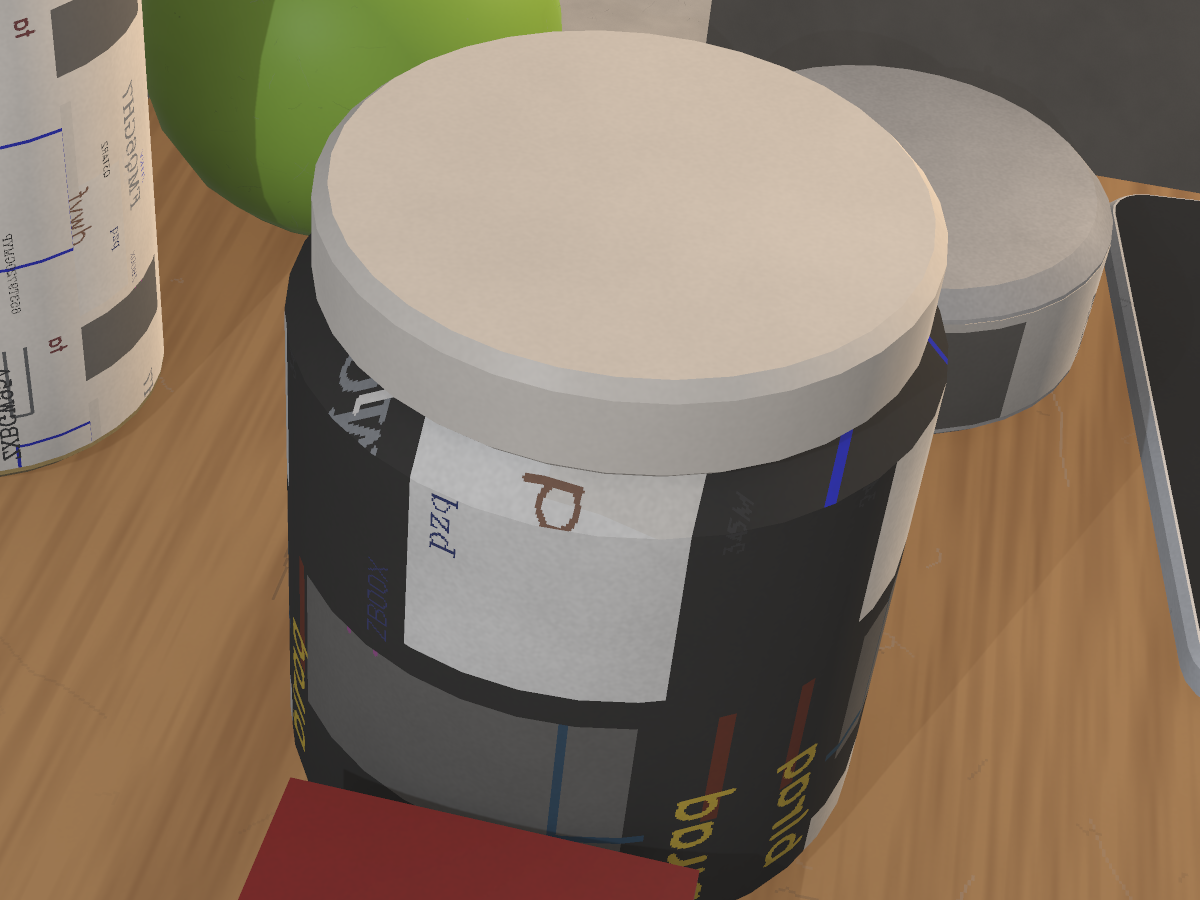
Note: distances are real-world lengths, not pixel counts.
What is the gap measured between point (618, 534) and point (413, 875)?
0.059 meters

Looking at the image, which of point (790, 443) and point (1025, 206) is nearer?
point (790, 443)

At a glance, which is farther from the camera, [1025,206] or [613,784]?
[1025,206]

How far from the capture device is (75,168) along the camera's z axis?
0.334m

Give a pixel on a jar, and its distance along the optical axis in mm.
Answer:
[606, 443], 243 mm

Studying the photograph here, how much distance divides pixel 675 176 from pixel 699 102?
19 mm

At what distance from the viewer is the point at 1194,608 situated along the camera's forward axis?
1.177 feet

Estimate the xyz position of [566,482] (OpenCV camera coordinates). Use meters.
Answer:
(-0.004, 0.004, 0.249)

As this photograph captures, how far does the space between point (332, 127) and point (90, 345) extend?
6.2 centimetres

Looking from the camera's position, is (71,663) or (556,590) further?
(71,663)

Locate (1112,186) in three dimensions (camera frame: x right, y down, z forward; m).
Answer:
(0.116, -0.060, 0.472)

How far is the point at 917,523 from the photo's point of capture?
15.00 inches

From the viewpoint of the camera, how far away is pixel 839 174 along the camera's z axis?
0.275 metres

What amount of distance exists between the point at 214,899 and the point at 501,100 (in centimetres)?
12.3

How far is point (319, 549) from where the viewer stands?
0.916 feet

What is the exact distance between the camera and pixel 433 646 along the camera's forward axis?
0.882ft

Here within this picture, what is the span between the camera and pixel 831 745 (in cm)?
30.0

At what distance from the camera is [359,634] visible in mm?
279
